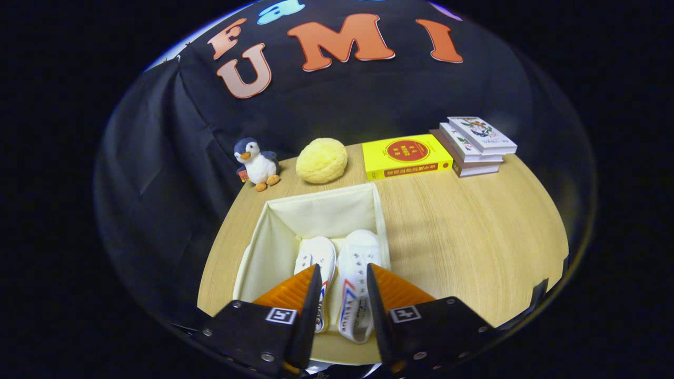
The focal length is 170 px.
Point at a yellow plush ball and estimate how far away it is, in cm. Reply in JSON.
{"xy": [321, 159], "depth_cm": 48.4}
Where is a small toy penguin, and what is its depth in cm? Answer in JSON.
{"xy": [260, 170], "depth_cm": 60.1}
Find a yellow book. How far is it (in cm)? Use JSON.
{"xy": [403, 156], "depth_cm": 49.1}
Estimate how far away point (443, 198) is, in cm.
38.4
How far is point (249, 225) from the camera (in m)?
0.510
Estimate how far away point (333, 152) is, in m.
0.491
